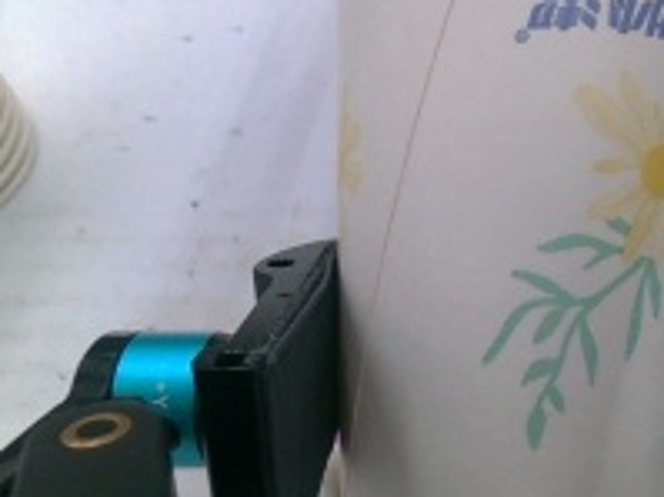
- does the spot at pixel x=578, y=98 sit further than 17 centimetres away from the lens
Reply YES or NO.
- NO
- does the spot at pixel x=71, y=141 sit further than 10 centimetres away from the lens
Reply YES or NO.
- YES
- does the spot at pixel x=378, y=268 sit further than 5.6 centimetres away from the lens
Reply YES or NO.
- YES
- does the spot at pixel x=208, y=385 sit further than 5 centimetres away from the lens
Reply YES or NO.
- YES
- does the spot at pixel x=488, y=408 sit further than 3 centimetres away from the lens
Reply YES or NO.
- YES
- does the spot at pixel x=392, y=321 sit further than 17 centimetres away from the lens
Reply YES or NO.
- NO
